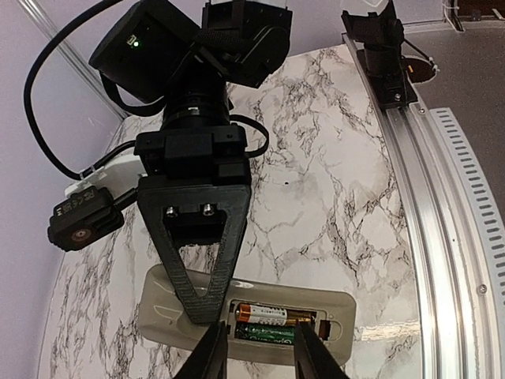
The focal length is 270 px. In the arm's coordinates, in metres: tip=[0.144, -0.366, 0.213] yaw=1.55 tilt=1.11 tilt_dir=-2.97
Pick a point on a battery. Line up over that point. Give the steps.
Battery: pixel (249, 313)
Where the gripper would land: (330, 351)
Error right in the image ≈ -0.020 m
Error up in the image ≈ 0.017 m
Image right, in the arm's axes = (cos(yaw), sin(yaw)) = (cos(1.55), sin(1.55)) = (0.021, 1.000)
Image up, in the arm's axes = (-sin(yaw), cos(yaw)) = (-1.000, 0.021)
Move = error right × image right + error up × image up = -0.020 × (0.021, 1.000) + 0.017 × (-1.000, 0.021) = (-0.017, -0.020) m
Target = tip + move = (0.144, -0.366) + (-0.017, -0.020) = (0.127, -0.386) m
Length of the move = √((-0.017)² + (-0.020)²) = 0.026 m
Lined up already (within 0.02 m)? 0.026 ≥ 0.02, so no
